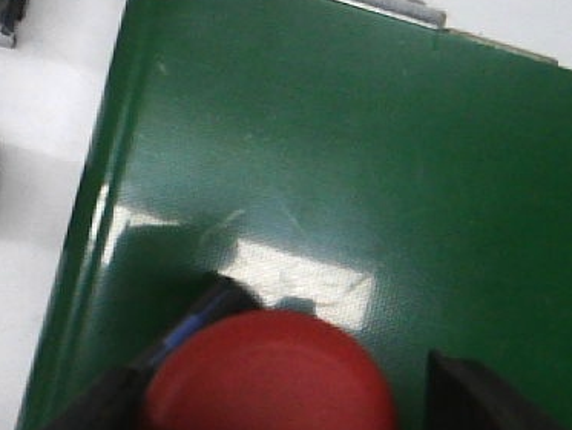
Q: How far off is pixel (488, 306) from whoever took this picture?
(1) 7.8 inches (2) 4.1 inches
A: (1) 7.8 inches
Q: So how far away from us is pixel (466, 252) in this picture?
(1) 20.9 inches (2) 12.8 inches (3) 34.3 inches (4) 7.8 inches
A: (4) 7.8 inches
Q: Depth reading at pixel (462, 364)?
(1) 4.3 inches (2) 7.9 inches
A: (1) 4.3 inches
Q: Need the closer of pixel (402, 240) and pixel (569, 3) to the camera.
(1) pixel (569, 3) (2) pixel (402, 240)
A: (2) pixel (402, 240)
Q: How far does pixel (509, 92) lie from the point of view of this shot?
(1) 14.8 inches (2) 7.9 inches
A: (2) 7.9 inches
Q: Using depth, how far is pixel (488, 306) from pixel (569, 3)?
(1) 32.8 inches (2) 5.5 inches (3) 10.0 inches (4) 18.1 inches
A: (2) 5.5 inches
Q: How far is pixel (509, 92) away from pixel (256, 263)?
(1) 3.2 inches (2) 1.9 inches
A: (1) 3.2 inches
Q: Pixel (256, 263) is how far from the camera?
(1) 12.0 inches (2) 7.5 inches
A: (2) 7.5 inches
